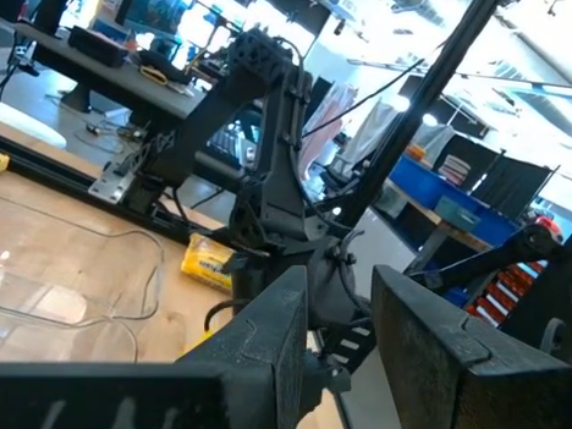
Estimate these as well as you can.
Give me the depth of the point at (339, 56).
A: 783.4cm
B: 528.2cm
B

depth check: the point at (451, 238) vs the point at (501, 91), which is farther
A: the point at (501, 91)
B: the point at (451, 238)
A

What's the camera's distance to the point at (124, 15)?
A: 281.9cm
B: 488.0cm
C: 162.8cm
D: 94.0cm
D

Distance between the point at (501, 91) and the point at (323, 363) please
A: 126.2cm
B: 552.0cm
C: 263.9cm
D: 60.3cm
B

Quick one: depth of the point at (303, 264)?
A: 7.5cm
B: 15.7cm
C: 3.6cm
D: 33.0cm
D

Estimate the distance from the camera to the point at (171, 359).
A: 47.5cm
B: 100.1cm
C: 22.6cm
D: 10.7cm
A

